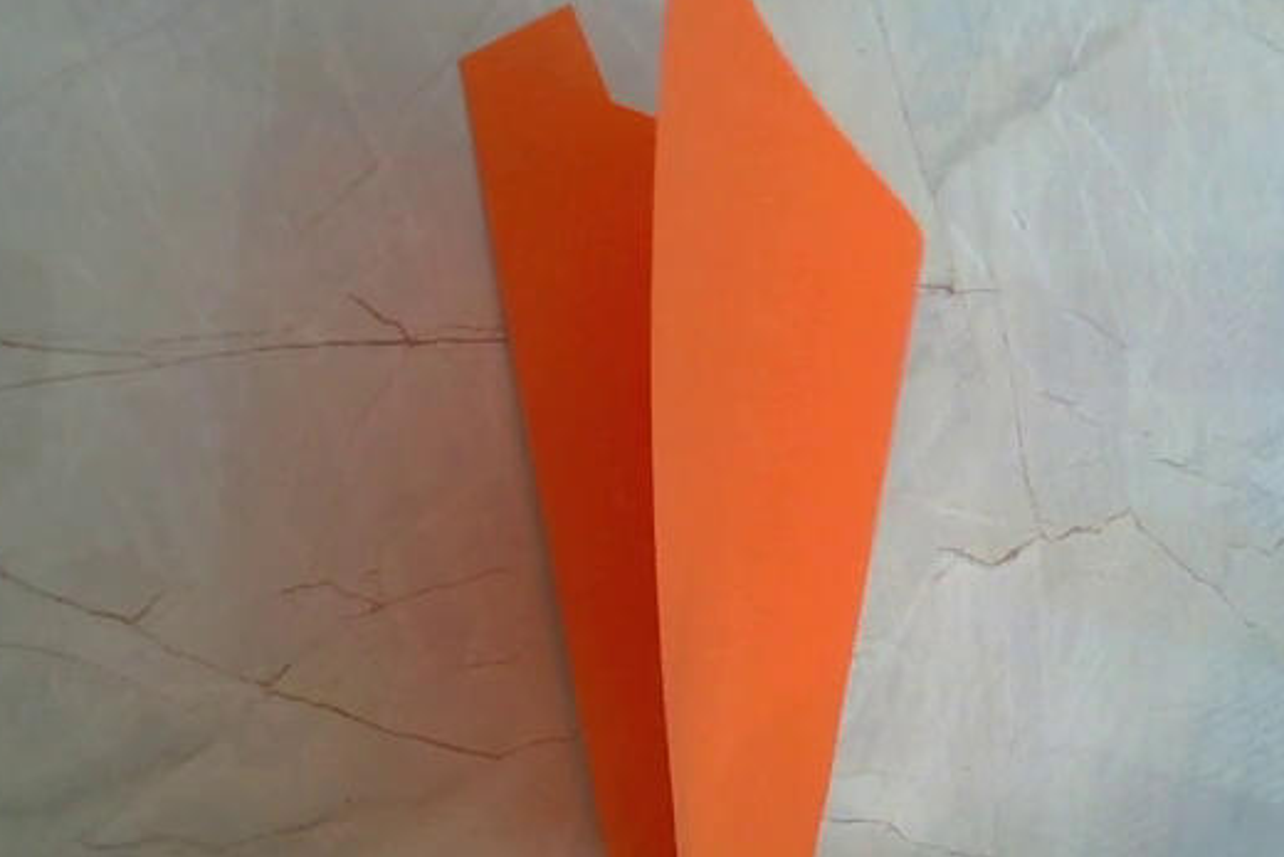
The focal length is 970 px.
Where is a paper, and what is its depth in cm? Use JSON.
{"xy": [707, 305], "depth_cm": 11.6}
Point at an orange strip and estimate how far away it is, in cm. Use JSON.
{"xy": [783, 280], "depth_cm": 12.3}
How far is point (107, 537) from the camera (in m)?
0.090
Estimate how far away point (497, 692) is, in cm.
11.9
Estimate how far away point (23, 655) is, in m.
0.087
